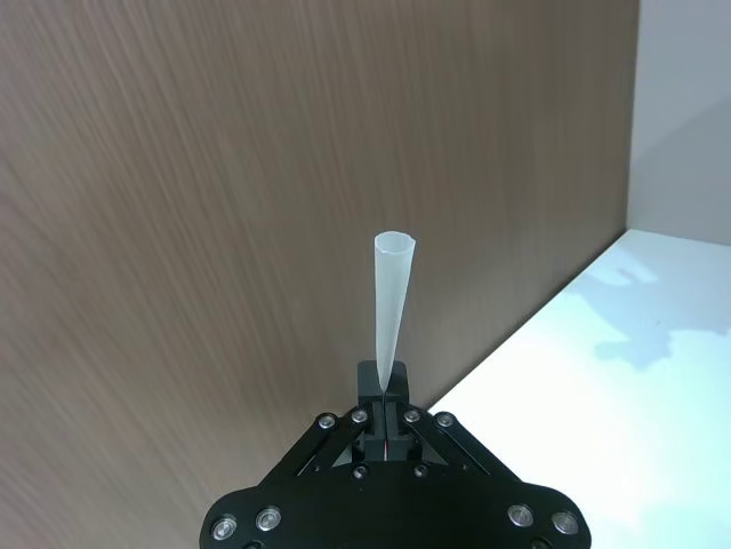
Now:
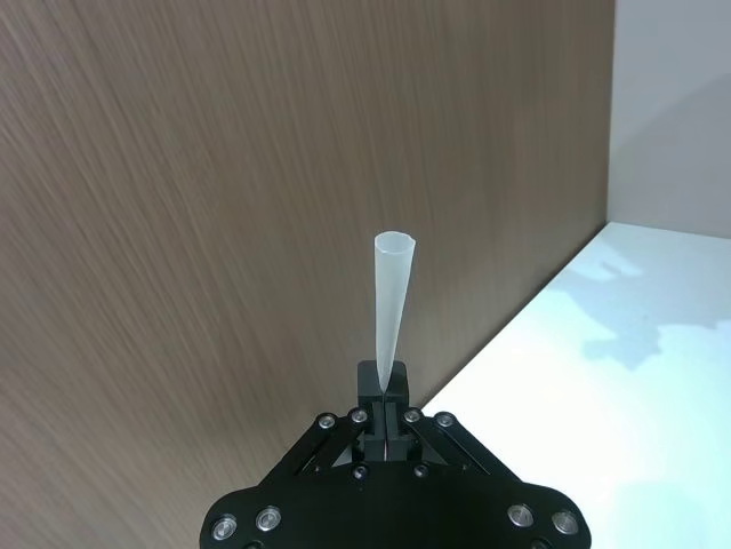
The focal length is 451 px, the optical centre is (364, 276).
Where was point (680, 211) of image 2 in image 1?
[699, 220]
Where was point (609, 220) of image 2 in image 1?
[629, 227]
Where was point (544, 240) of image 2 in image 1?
[562, 245]
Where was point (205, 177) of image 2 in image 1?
[255, 182]
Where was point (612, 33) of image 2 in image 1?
[636, 47]
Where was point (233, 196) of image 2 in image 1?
[278, 198]
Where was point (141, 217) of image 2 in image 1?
[201, 215]
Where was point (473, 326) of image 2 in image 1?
[490, 324]
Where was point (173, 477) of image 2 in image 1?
[216, 443]
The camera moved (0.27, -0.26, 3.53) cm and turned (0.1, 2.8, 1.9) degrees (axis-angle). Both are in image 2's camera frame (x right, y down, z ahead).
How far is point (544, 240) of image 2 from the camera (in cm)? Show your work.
In image 1: (562, 245)
Lens distortion: small
Without the rotation = (562, 245) rotated by (-0.1, -2.8, -1.9) degrees = (535, 240)
Disparity in x = 535 - 544 = -9 px, too small to triangulate
Depth ≈ 55.4 cm
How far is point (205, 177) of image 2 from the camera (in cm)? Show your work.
In image 1: (255, 182)
Lens distortion: small
Without the rotation = (255, 182) rotated by (-0.1, -2.8, -1.9) degrees = (228, 186)
Disparity in x = 228 - 205 = 23 px
Pixels from centre = 228 - 364 = -136 px
Depth = (focal length × move right - pixels from centre × move ahead) / disparity = (451 × 0.27 - (-136) × 3.53) / 23 = (121.77 - (-480.08)) / 23 = 601.85 / 23 = 26.2 cm
